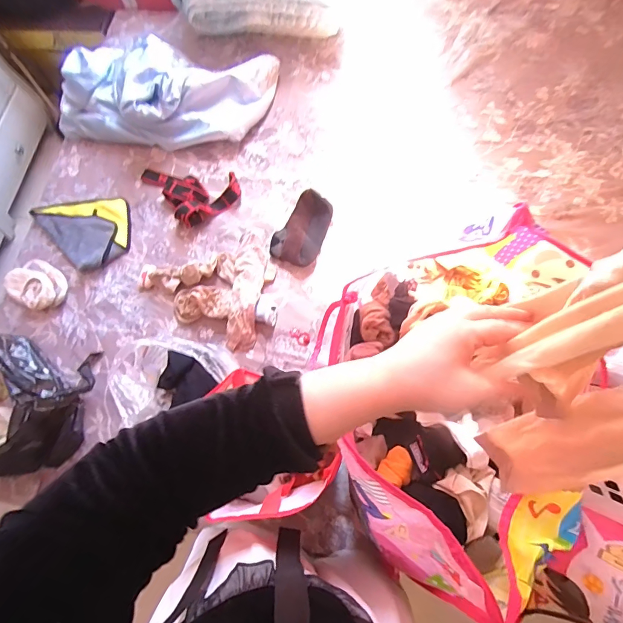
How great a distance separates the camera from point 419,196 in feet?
3.300

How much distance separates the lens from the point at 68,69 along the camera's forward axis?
3.333 feet

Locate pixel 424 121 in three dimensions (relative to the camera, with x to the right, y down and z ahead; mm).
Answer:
(320, -539, 1096)

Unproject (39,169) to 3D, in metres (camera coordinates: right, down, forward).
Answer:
(-1.054, -0.549, 1.496)

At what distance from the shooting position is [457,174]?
3.379 ft

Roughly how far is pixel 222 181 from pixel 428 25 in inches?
31.20

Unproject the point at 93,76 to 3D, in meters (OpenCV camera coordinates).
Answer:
(-0.591, -0.635, 1.045)

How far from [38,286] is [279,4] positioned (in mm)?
985

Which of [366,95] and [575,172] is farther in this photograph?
[366,95]

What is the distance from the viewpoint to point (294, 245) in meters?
0.954

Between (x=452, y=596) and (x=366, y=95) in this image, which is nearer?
(x=452, y=596)

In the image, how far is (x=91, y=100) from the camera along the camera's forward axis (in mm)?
1043

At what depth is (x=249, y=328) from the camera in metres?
0.878

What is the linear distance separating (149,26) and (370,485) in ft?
4.653

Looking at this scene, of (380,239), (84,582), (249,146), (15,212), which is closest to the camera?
(84,582)

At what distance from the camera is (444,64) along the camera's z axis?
1.139 meters

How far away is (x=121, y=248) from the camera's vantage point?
3.222ft

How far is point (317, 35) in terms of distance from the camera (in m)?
1.150

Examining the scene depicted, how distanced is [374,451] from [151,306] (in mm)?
634

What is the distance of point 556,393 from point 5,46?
1.855m

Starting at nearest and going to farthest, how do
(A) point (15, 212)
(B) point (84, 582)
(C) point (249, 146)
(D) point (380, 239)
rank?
(B) point (84, 582), (D) point (380, 239), (C) point (249, 146), (A) point (15, 212)

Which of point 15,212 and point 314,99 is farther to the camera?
point 15,212

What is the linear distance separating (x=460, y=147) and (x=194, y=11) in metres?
0.831
